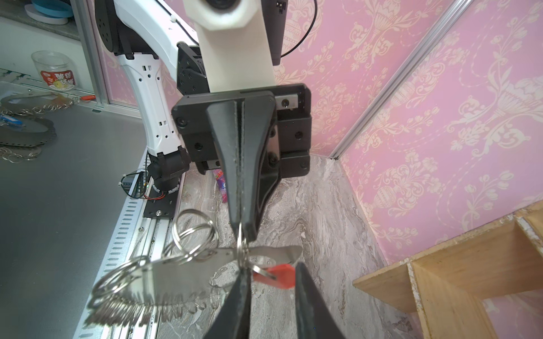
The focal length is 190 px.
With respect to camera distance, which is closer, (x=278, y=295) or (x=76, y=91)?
(x=278, y=295)

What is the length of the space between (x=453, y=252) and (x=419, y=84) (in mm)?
575

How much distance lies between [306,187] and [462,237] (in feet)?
1.567

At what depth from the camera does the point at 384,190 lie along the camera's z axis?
774 millimetres

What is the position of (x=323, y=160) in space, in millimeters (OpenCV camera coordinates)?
(253, -23, 958)

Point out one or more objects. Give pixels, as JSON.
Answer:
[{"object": "flat silvery-grey crescent plate", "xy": [176, 272]}, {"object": "keys", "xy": [278, 275]}]

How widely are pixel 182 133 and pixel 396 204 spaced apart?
2.650 feet

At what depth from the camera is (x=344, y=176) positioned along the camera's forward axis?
94.2 cm

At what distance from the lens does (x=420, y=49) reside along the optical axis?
69.0 cm

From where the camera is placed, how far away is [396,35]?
0.663 m

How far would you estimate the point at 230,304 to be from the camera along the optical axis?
2.68 inches

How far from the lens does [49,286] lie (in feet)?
1.167

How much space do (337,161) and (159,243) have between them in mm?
838

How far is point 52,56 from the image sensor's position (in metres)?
0.588

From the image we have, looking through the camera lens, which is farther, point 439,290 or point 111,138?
point 111,138

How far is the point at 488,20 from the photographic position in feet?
1.806

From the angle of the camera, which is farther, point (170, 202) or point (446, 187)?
point (446, 187)

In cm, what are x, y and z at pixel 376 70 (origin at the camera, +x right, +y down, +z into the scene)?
(40.4, -34.7, 74.4)
